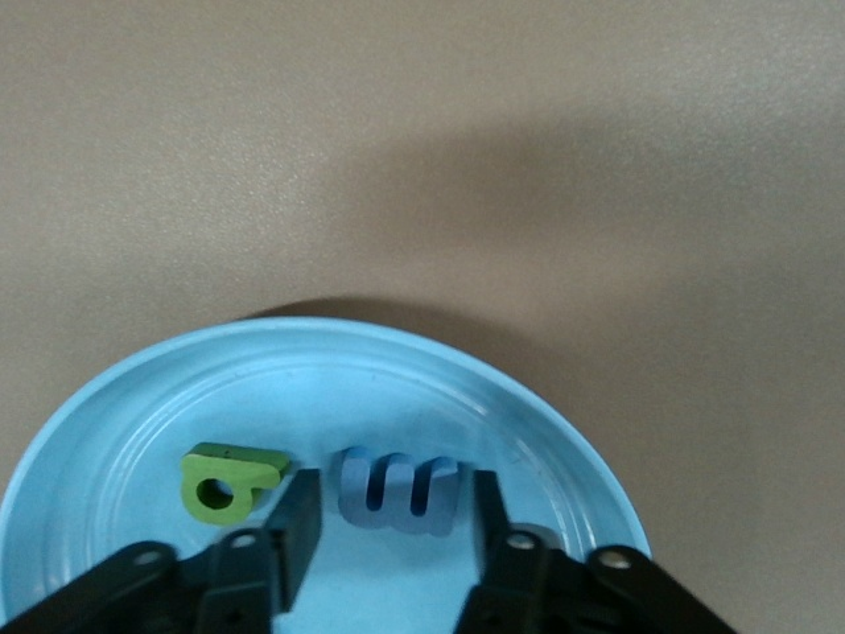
Where does the blue plate at 309,388 sit laterally compared with the fingertips?
a) 1 in right
b) 1 in left

b

From where this photo was taken, how far away is the blue plate at 309,388?
a) 11 in
b) 6 in
c) 21 in

b

